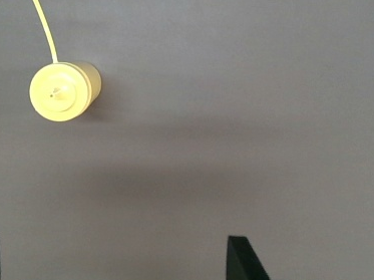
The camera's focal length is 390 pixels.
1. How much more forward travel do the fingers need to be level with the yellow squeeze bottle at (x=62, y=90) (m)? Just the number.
0.239
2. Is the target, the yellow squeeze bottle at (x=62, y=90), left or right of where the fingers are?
left
